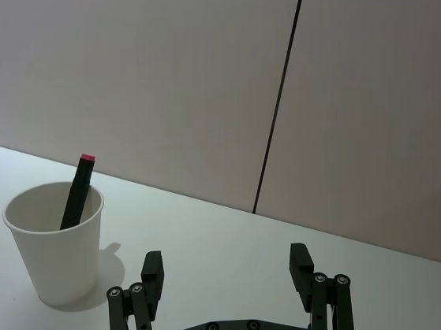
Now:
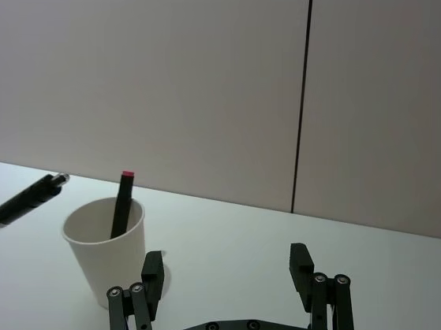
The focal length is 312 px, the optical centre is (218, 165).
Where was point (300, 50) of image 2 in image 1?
[283, 48]
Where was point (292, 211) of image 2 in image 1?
[254, 211]
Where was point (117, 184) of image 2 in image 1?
[71, 167]
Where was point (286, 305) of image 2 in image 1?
[245, 308]
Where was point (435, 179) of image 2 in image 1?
[393, 191]
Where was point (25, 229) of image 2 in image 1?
out of view
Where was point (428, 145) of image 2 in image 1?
[392, 158]
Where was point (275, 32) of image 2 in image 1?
[260, 26]
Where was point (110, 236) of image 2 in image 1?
[61, 226]
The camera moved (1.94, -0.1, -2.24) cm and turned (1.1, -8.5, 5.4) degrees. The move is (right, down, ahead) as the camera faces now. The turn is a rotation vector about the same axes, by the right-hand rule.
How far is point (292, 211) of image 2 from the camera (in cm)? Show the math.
Same point in image 1: (254, 211)
Lens distortion: small
With the camera's turn undone = (254, 211) rotated by (-1.1, 8.5, -5.4) degrees = (307, 213)
Disparity in x = 307 - 292 = 15 px
Pixels from centre = 307 - 218 = 89 px
Depth = (focal length × move right - pixels from centre × move ahead) / disparity = (312 × 1.94 - 89 × (-2.24)) / 15 = (605.28 - (-199.36)) / 15 = 804.64 / 15 = 53.6 cm
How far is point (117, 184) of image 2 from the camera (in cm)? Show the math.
Same point in image 1: (71, 167)
Lens distortion: small
With the camera's turn undone = (71, 167) rotated by (-1.1, 8.5, -5.4) degrees = (125, 184)
Disparity in x = 125 - 117 = 8 px, too small to triangulate
Depth ≈ 63.7 cm
